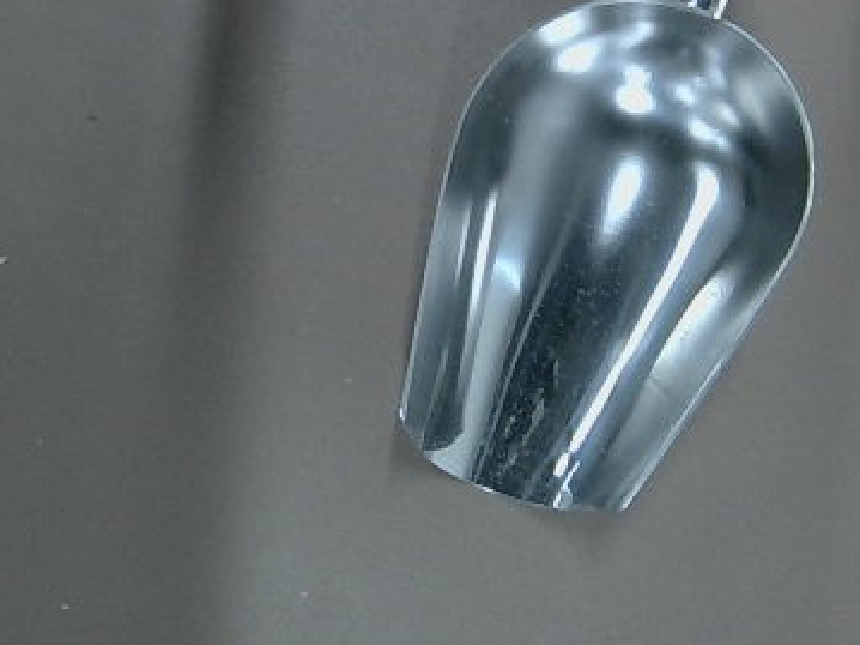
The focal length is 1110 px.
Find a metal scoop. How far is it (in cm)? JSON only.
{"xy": [612, 264], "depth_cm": 31.1}
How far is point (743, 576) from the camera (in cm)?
33.6
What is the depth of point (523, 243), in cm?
31.2
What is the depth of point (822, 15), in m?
0.349
